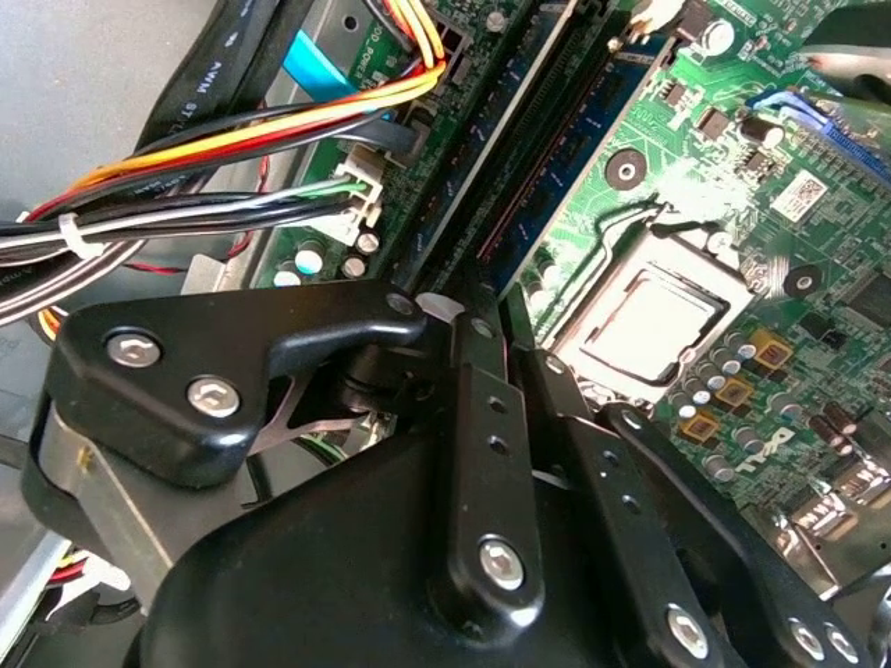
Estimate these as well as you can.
teleop here, will the processor socket located at [660, 305] fit between the pads at 0.03 metres open?
A. Yes
B. No
Answer: B. No
From the camera, how far is the processor socket located at [660, 305]?
A. 0.27 metres
B. 0.18 metres
Answer: B. 0.18 metres
